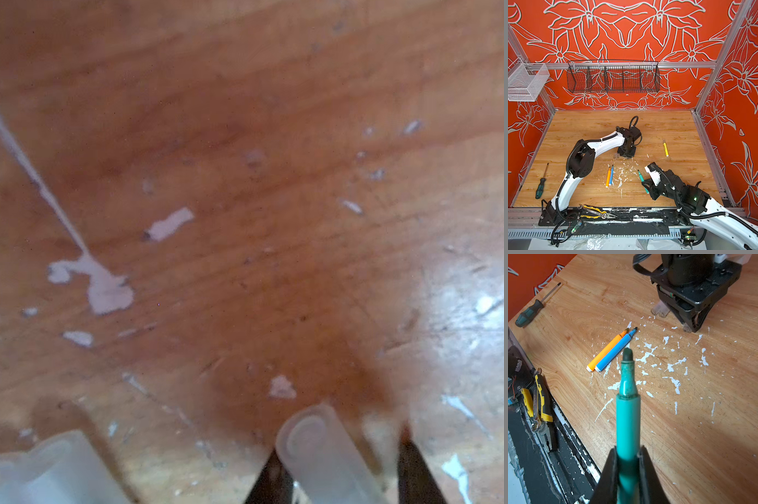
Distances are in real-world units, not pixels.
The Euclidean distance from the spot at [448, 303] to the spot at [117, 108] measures 0.075 m.
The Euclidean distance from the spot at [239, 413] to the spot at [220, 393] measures 0.007 m.
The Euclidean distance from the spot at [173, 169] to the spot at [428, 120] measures 0.049 m.
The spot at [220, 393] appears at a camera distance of 0.093 m.
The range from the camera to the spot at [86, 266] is 0.087 m.
